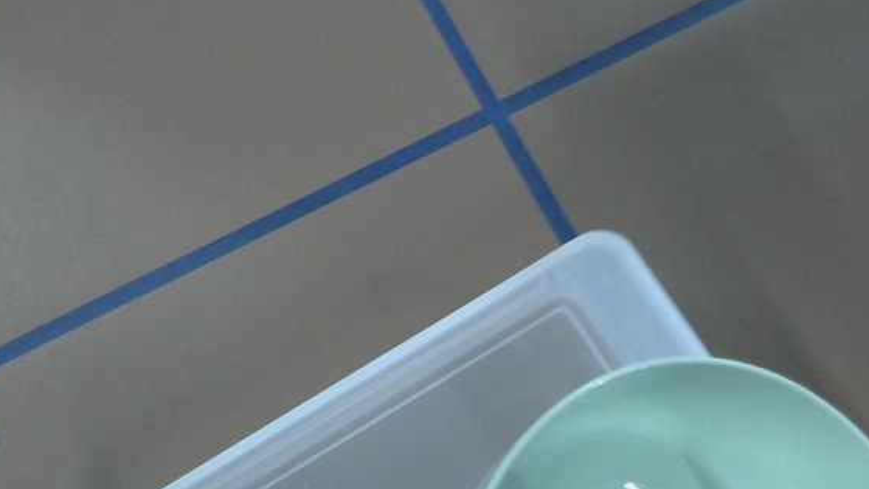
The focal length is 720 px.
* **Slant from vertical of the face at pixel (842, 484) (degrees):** 46
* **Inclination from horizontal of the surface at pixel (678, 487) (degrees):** 22
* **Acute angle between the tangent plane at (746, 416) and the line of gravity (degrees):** 45
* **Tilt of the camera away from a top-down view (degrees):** 12
